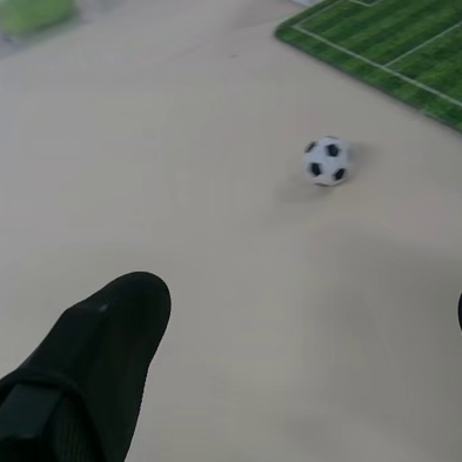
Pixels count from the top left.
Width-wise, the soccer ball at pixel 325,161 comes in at 2 cm.
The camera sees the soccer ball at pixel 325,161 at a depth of 22 cm.
